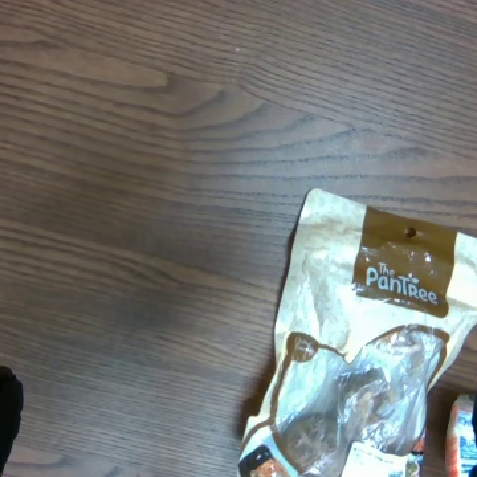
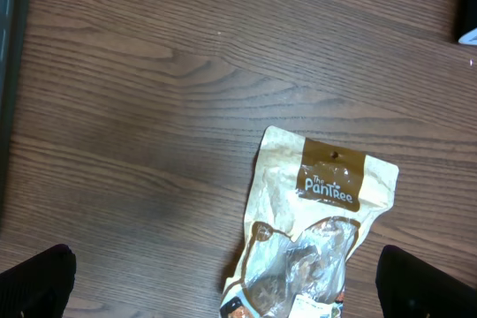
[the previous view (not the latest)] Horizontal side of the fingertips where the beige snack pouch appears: right
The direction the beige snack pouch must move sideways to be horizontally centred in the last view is left.
